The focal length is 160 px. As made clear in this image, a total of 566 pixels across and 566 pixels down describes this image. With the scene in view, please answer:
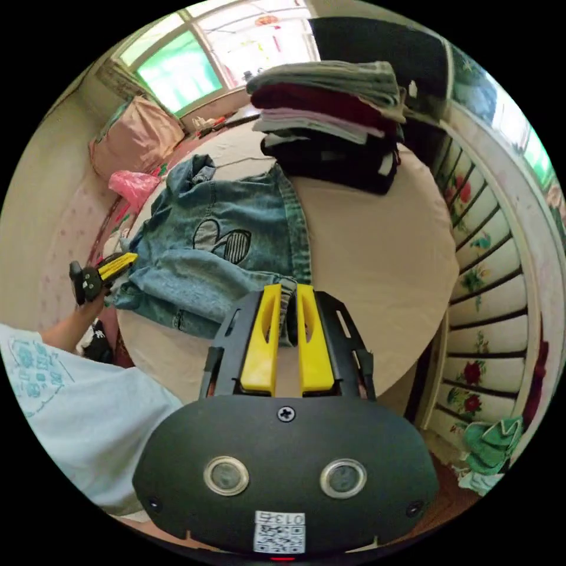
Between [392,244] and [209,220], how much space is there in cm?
50.9

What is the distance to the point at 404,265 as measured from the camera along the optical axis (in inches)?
12.17

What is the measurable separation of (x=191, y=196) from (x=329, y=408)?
2.116 ft

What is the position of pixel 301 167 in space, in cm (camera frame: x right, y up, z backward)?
(4.8, 33.3, -38.3)

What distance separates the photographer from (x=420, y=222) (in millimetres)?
322

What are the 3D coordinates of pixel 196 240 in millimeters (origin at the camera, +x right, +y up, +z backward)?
(-261, 142, -440)

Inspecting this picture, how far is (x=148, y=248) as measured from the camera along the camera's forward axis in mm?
500

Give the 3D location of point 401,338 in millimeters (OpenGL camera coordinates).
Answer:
(239, -102, -275)

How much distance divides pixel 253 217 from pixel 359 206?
281mm

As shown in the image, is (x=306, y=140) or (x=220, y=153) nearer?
(x=306, y=140)

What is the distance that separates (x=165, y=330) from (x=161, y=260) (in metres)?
0.220

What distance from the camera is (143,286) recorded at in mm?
397

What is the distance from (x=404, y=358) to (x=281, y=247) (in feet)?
1.173

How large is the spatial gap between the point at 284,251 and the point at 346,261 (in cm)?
13.9

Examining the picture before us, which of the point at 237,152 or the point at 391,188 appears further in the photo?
the point at 237,152

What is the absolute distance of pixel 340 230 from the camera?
14.36 inches

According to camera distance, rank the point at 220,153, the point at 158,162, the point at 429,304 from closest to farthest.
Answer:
the point at 429,304, the point at 220,153, the point at 158,162

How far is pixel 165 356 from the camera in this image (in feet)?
1.245

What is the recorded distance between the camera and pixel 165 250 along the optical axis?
0.472m

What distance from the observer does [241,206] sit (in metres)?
0.439

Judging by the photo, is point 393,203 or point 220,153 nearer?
point 393,203

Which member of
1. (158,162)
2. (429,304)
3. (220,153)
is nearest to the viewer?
(429,304)

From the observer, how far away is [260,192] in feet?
1.424
